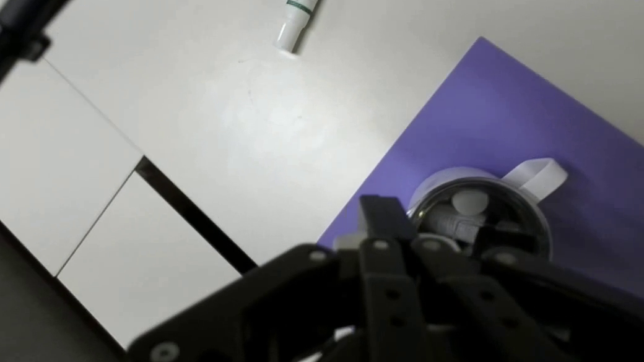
What is the distance between the camera and pixel 581,85? No need to be exact.

about 14 inches

What is the distance between the camera and pixel 79,142? No need to be exact.

about 18 inches

What is the distance between the camera and pixel 217,135? No need to be exact.

about 16 inches

What is the distance between the camera and pixel 376,268? No need to be exact.

about 5 inches

What is the distance between the camera and pixel 207,243? No need to be exact.

about 17 inches

What is the distance between the camera and pixel 119,47? No need to be exact.

about 17 inches

Camera-to-pixel 85,51 range? No need to be exact.

about 17 inches

